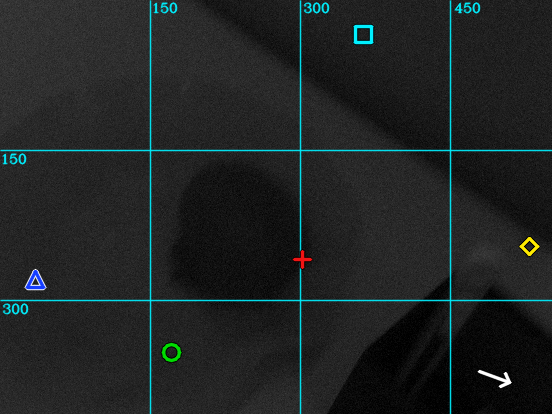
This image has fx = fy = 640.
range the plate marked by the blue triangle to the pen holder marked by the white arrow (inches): 10
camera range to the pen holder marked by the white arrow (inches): 13
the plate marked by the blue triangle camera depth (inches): 14
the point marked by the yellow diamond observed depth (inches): 17
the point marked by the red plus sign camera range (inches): 14
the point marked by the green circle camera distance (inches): 14
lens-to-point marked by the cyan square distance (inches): 19
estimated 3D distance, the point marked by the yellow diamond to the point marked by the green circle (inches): 10
